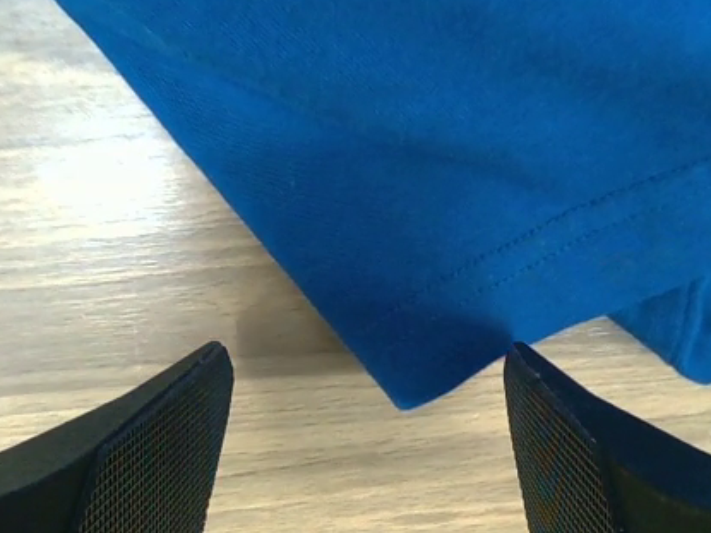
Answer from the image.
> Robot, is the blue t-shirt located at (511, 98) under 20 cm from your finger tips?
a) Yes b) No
a)
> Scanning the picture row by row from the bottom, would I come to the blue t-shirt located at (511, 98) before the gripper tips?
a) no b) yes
a)
